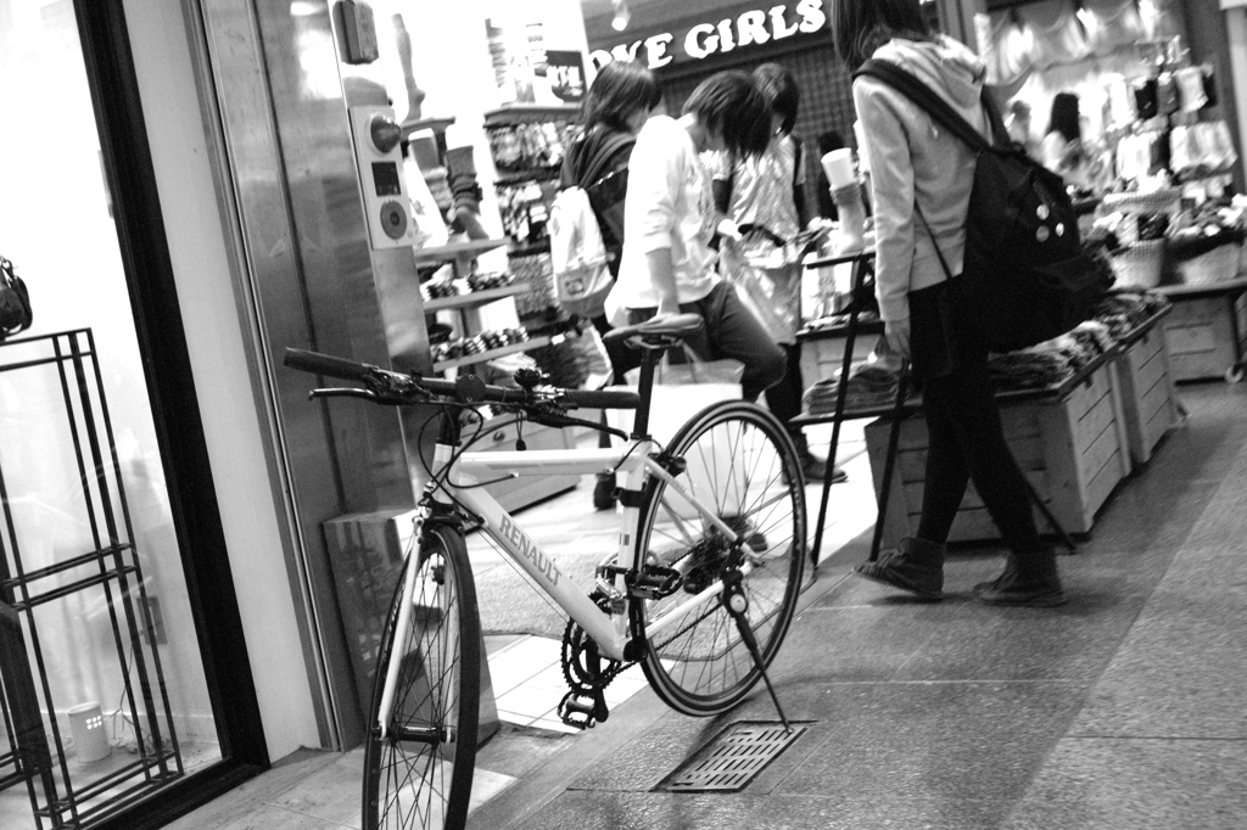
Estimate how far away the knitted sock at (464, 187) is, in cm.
556.6
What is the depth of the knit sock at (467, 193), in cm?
556.6
